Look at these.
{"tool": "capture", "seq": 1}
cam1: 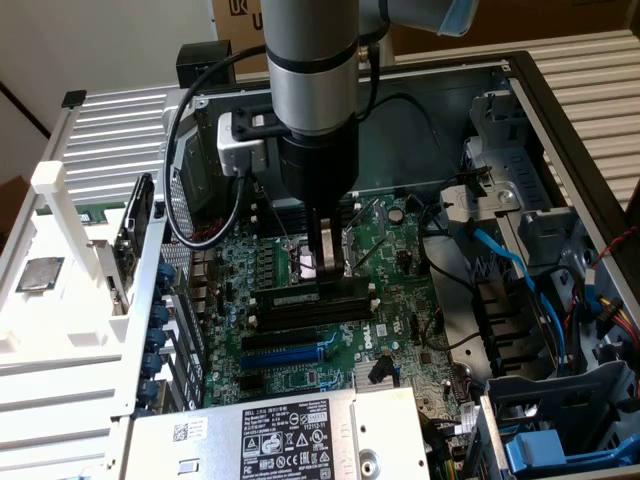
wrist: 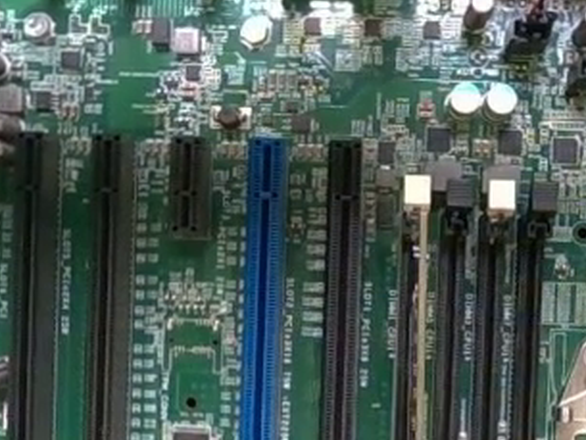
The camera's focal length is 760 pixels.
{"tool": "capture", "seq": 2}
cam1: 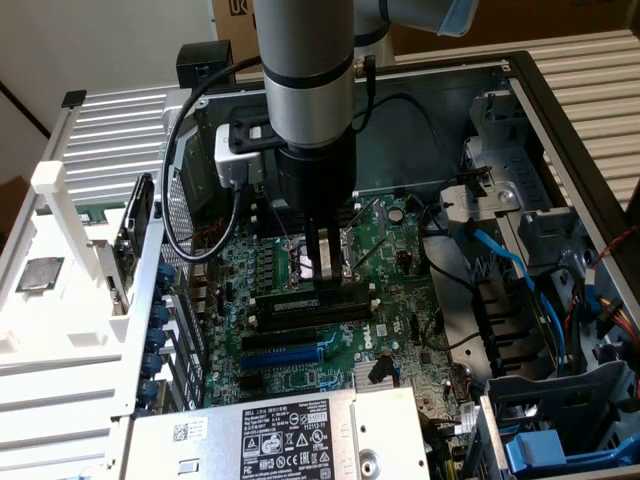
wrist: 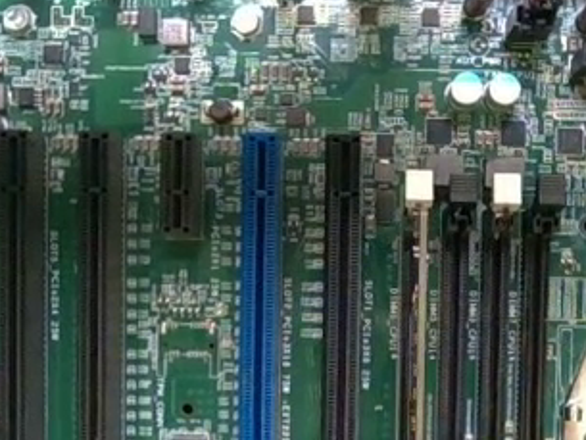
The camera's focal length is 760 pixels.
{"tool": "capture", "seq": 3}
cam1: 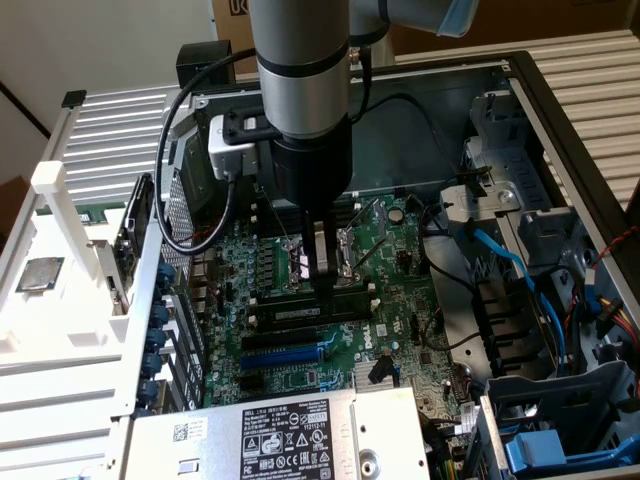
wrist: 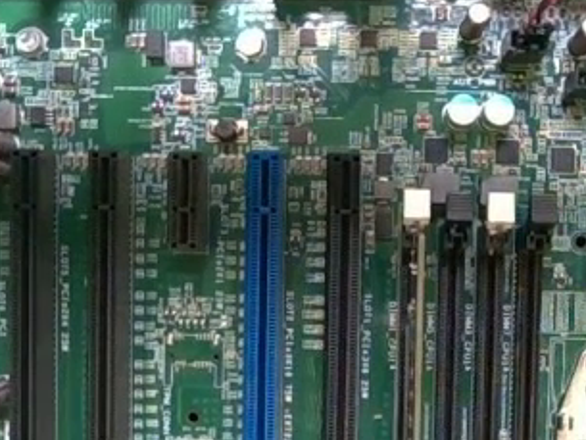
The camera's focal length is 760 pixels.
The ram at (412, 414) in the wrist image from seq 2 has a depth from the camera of 7.5 inches.
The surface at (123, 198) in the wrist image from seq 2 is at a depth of 8.0 inches.
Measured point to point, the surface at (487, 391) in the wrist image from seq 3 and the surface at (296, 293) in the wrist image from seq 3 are 2.3 inches apart.
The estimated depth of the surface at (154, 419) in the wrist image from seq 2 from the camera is 7.8 inches.
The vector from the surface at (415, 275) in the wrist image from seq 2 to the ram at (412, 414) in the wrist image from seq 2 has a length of 1.4 inches.
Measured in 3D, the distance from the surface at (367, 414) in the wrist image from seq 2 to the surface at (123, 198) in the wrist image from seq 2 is 3.3 inches.
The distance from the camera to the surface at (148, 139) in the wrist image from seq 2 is 8.0 inches.
